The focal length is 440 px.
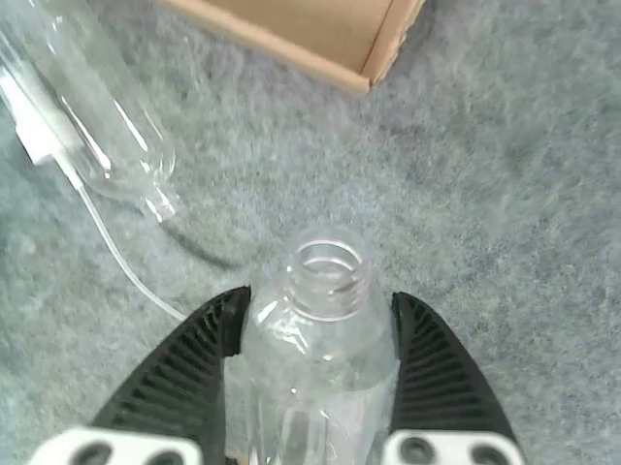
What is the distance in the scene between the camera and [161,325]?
244mm

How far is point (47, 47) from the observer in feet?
0.704

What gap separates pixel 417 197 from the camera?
0.759ft

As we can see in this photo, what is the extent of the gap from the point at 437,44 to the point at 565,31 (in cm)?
6.6

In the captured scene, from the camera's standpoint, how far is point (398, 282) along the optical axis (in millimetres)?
241

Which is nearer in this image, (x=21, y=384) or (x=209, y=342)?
(x=209, y=342)

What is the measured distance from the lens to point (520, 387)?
0.841ft

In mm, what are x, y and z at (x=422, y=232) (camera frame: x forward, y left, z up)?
(235, -56, 1)

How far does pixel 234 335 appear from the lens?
12.0 cm

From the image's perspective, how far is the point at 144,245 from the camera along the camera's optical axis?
23.5cm

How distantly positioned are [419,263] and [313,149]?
0.277 feet

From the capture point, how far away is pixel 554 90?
0.226m

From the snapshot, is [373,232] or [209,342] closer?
[209,342]

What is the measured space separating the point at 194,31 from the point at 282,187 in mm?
88

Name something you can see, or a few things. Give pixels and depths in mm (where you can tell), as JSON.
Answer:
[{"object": "clear plastic bottle", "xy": [320, 339]}, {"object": "brown cardboard box", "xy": [383, 48], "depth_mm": 171}]

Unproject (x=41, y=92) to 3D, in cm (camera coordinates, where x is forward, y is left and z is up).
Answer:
(21.2, 13.5, 6.8)

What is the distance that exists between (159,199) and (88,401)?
0.415 ft
